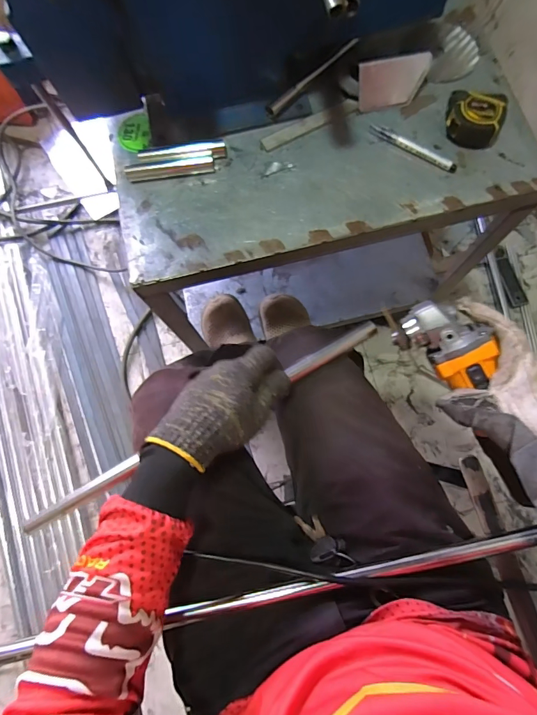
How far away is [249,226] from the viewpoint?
549 millimetres

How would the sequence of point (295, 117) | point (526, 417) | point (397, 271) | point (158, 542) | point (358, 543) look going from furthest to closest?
point (397, 271) → point (295, 117) → point (358, 543) → point (526, 417) → point (158, 542)

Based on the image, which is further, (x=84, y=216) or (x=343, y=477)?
(x=84, y=216)

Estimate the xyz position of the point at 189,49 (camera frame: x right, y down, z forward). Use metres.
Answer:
(-0.103, -0.401, 0.503)

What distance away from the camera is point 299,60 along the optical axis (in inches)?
23.58

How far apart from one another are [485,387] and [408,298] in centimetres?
56.0

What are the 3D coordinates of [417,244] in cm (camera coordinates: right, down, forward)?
(36.2, -27.3, 93.7)

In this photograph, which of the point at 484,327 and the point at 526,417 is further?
the point at 484,327

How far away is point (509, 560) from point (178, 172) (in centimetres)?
64.2

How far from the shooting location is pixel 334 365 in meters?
0.449

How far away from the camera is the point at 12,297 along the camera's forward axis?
109.7 centimetres

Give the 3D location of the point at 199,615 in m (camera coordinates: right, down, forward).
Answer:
(-0.068, 0.255, 0.382)

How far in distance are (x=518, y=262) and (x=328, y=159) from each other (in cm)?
80.1

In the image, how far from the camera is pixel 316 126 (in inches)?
22.73

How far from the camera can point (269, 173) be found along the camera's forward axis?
1.845 ft

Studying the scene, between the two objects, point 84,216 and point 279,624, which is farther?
point 84,216

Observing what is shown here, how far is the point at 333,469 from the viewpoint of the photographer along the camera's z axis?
426 mm

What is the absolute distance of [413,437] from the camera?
39.22 inches

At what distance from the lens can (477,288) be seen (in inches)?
41.88

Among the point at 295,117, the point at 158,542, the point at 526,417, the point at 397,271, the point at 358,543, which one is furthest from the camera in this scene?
the point at 397,271

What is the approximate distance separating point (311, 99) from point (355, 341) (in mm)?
396

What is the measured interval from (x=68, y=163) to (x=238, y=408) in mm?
1265

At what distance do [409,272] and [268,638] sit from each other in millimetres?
815
